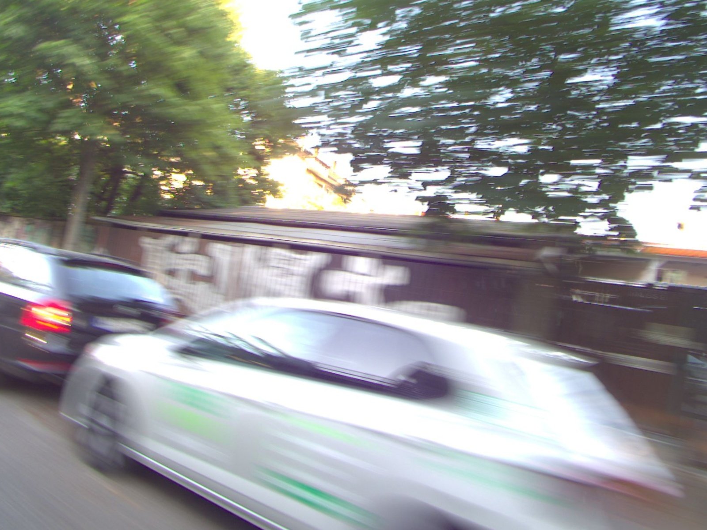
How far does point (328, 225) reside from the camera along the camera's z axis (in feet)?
32.2

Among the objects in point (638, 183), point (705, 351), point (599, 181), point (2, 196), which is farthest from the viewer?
point (2, 196)

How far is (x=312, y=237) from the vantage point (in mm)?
8463

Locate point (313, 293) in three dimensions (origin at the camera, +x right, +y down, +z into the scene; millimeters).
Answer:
(-720, 498, 7707)

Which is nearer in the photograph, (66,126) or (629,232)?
(629,232)

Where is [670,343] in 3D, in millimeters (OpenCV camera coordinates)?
(3723, 890, 5184)

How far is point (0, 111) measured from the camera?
22.9 ft

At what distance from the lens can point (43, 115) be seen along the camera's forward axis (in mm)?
7896

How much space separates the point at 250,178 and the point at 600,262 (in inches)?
616

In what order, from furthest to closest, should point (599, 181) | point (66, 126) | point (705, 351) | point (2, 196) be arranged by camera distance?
point (2, 196), point (66, 126), point (705, 351), point (599, 181)

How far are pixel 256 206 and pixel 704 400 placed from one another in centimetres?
1492

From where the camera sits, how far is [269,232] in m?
9.25

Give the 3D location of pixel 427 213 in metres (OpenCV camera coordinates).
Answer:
(0.79, -0.52, 4.66)

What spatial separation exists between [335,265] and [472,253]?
228cm

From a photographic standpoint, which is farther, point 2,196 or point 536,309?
point 2,196

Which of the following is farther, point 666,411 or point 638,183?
point 666,411

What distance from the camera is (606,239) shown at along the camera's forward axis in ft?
22.0

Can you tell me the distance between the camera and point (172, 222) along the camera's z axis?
1090 centimetres

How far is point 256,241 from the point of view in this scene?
8.66m

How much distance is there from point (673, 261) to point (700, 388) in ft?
81.3

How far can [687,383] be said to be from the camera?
5022 millimetres

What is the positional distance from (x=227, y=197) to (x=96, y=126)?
7664 mm

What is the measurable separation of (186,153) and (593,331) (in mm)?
8705
